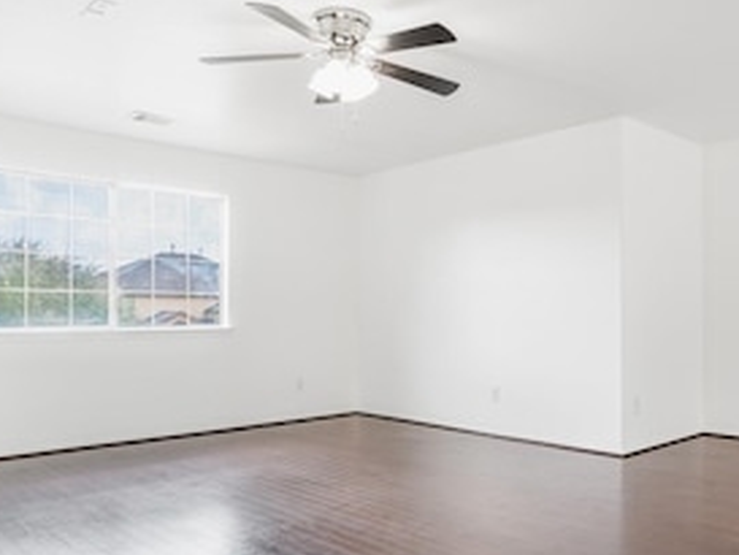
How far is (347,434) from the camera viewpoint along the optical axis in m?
6.59

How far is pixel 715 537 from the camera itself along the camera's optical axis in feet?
10.1

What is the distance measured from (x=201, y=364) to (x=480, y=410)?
107 inches

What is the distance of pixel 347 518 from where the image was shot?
3.86 meters

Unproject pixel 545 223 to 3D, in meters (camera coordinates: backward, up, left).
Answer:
(-5.72, 0.47, -1.59)

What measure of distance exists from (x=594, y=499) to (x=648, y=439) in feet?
5.28

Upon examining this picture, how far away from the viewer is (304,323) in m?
7.63

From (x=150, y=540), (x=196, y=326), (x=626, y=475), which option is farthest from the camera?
(x=196, y=326)

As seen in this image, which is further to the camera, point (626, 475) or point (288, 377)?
point (288, 377)

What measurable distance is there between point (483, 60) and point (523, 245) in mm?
2182

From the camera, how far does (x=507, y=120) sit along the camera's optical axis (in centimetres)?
541

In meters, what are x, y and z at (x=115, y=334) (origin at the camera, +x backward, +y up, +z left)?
(-6.56, -0.53, 2.10)

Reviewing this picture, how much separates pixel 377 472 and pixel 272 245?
3.24m

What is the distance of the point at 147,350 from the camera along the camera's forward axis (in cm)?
670

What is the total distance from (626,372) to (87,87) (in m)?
4.41

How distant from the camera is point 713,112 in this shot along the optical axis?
16.0ft

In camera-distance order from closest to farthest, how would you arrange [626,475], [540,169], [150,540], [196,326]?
[150,540]
[626,475]
[540,169]
[196,326]

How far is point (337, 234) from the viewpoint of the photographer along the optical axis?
790cm

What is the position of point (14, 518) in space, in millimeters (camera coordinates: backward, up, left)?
(-4255, -1375, 1897)

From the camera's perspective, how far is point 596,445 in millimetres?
5149

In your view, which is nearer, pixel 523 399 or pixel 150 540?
pixel 150 540

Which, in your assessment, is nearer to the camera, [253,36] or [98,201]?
[253,36]

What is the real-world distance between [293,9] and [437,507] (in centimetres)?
283
